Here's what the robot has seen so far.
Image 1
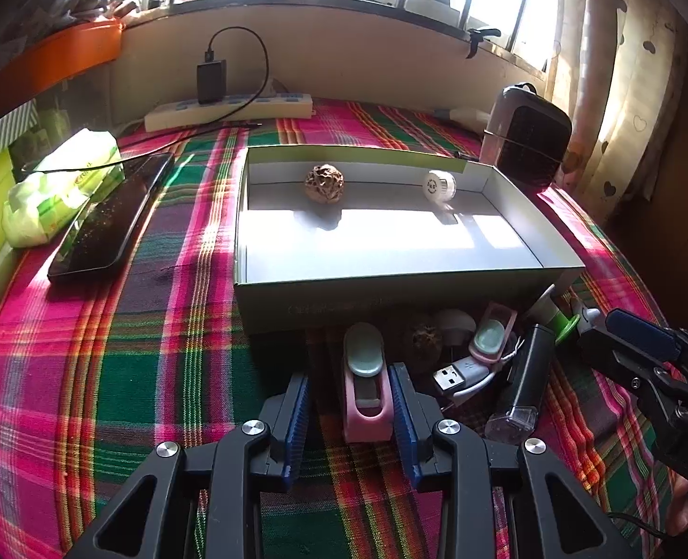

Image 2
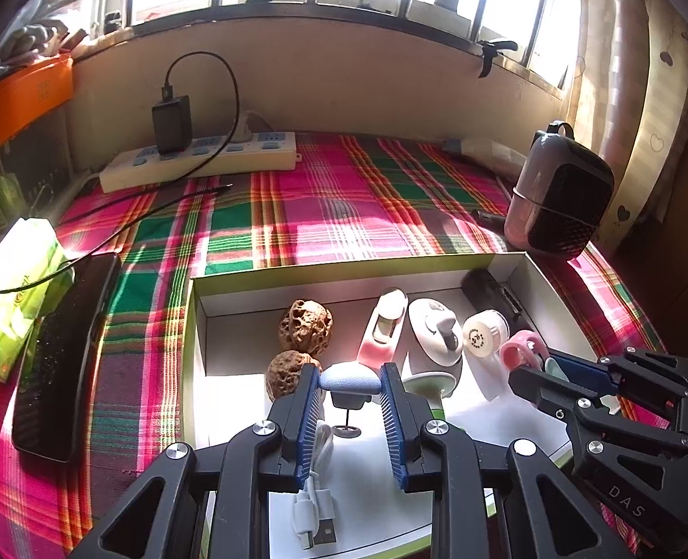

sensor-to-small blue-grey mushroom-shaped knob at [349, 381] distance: 4.1 inches.
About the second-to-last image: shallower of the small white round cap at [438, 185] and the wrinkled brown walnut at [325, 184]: The wrinkled brown walnut.
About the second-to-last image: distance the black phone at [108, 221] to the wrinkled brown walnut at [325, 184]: 6.7 inches.
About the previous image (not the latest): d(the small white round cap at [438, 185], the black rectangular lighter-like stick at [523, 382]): 6.9 inches.
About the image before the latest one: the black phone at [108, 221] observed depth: 6.4 inches.
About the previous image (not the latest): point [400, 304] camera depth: 5.7 inches.
